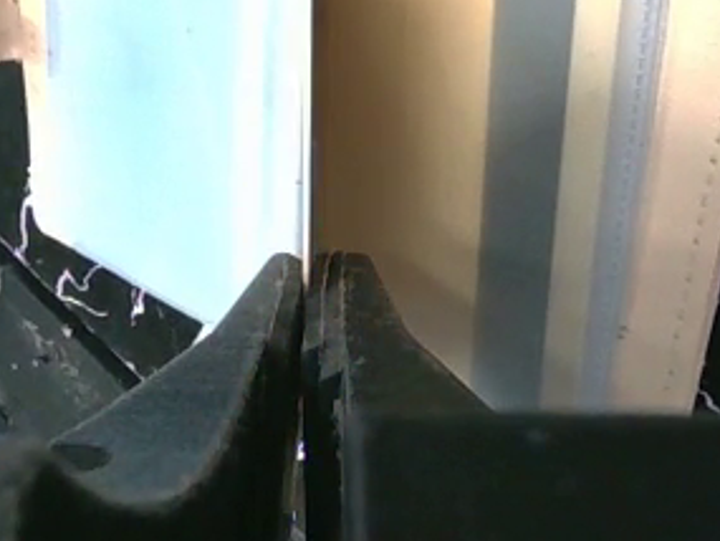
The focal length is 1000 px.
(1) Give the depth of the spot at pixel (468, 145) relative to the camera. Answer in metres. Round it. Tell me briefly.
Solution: In camera coordinates, the spot at pixel (468, 145) has a depth of 0.15 metres.
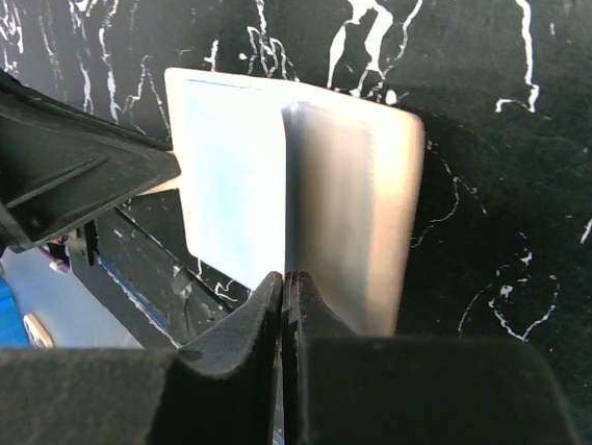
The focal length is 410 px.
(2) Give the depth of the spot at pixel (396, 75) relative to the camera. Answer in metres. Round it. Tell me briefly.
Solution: In camera coordinates, the spot at pixel (396, 75) has a depth of 0.13 metres.
